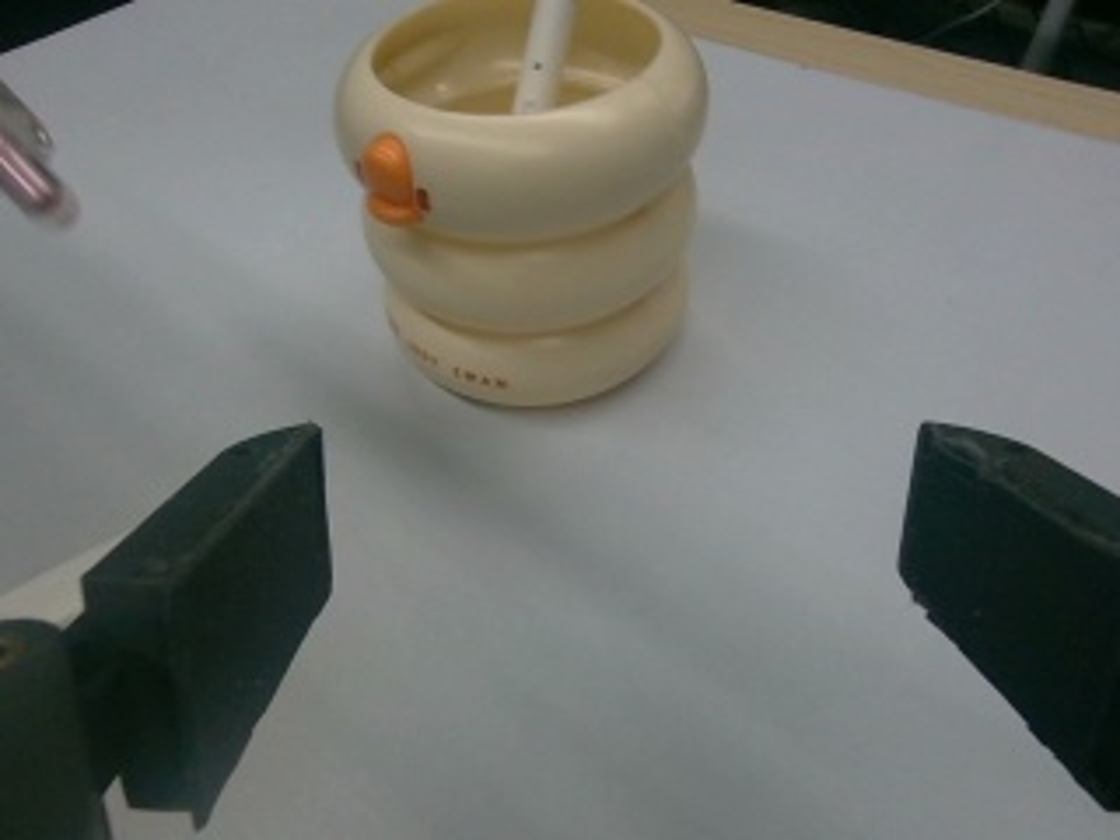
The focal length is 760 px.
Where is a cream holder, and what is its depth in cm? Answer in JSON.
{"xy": [526, 204], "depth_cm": 18.2}
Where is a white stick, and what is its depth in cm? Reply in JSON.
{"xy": [544, 68], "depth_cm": 21.8}
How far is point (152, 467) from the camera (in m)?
0.24
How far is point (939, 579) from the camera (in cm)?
9.0
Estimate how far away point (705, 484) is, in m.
0.23
